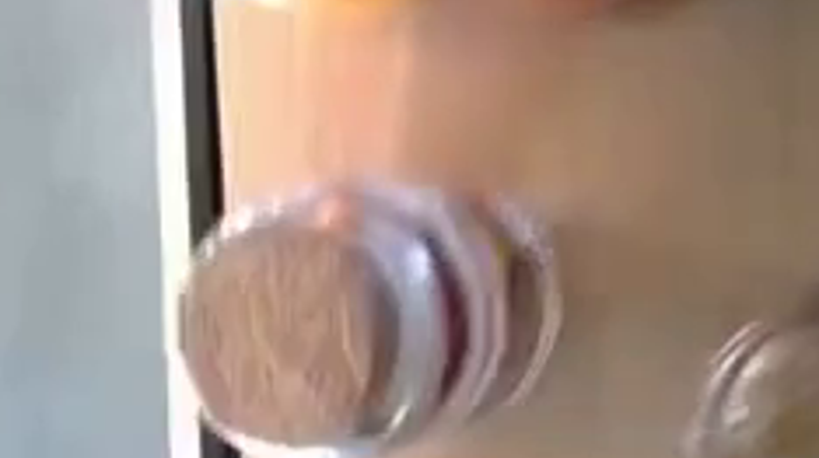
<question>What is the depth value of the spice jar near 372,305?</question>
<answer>5.5 in</answer>
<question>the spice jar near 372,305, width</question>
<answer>1.4 in</answer>
